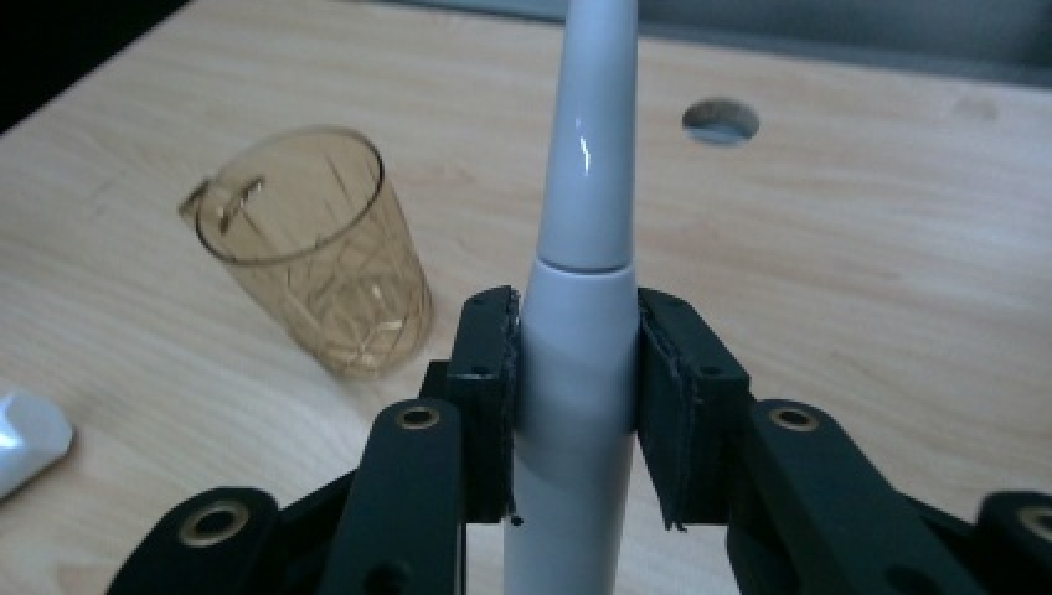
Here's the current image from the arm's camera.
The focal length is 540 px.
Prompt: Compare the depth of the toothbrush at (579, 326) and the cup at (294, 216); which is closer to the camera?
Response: The nearer one is the toothbrush.

